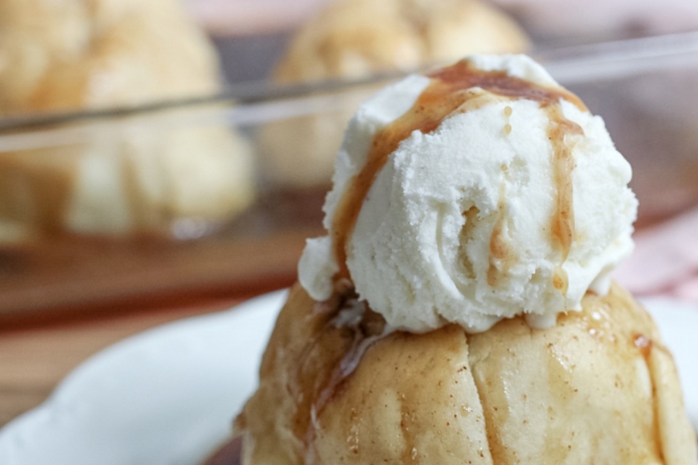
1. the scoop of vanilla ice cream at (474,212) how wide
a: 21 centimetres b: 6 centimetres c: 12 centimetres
b
